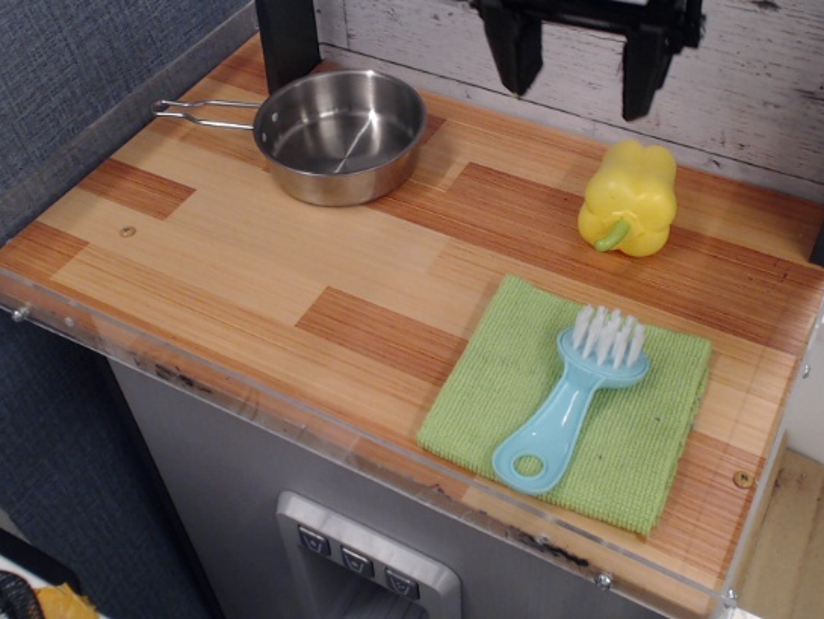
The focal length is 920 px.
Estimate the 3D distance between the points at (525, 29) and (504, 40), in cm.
1.7
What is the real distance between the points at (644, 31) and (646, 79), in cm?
2.3
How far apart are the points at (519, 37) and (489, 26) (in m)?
0.015
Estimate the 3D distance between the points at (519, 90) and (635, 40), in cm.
6.8
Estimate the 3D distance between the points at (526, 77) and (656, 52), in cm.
7.4
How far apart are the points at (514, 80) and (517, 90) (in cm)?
0.5
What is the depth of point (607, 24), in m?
0.377
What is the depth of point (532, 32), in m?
0.412
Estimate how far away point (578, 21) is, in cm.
38.3
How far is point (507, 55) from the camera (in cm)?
40.2
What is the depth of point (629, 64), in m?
0.374
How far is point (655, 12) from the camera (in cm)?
36.2
